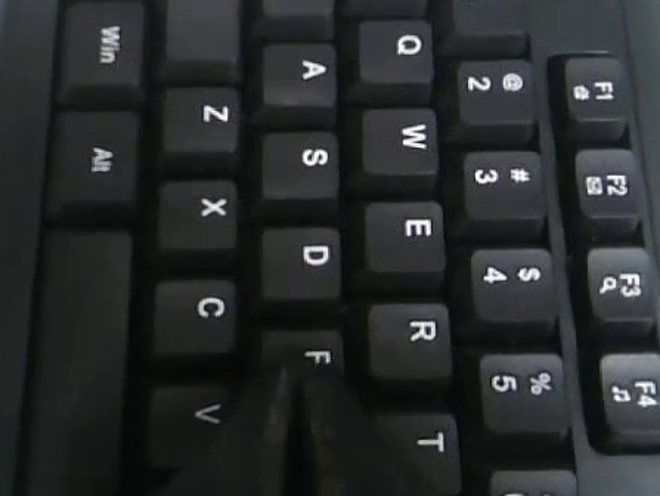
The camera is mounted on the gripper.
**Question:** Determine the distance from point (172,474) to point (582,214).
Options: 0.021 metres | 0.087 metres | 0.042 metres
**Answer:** 0.087 metres

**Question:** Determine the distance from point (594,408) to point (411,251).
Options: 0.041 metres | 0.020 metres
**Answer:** 0.041 metres

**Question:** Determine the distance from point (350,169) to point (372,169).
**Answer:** 0.004 metres

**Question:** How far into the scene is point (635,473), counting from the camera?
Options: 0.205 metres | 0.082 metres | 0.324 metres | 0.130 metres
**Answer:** 0.130 metres

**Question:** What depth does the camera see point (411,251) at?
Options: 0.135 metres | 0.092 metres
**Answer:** 0.135 metres

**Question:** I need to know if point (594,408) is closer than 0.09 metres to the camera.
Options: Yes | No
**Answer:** No

